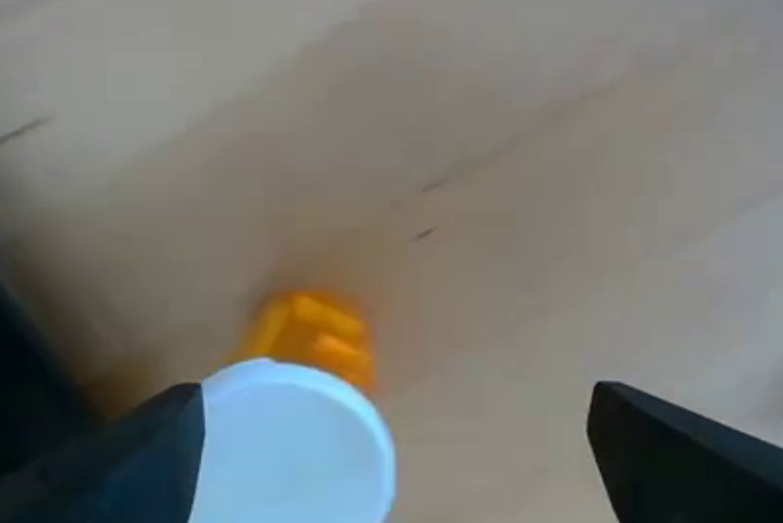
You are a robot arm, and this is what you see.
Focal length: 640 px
The fingertips would draw even with the white cap after a forward move of 1.1 centimetres.
In the wrist camera image, the vertical offset of the white cap from the gripper's pointing line is 1.7 centimetres down.
The lateral shift required before the jaws line up with the white cap is 1.7 centimetres to the left.
